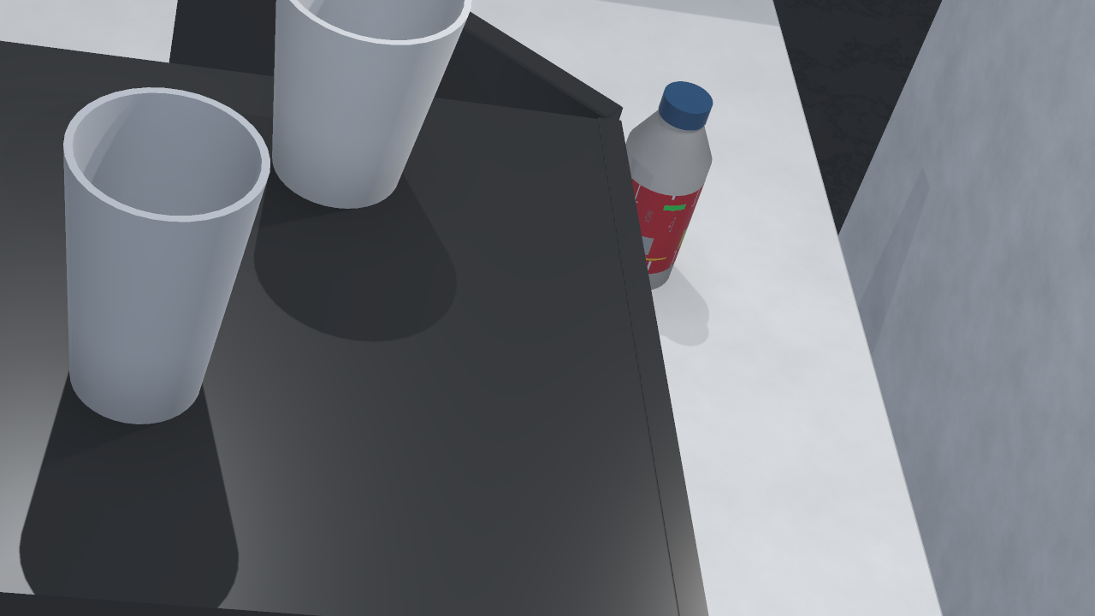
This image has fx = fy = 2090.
Which is farther away in this picture, the bottle at (669, 172) or the cup at (149, 261)?

bottle

I'm trying to figure out how much farther back the point at (743, 225) is than the point at (133, 308). Any idea? Use m. Leave out the unit.

0.66

between the point at (802, 160) and the point at (186, 79) which is further from camera

point at (802, 160)

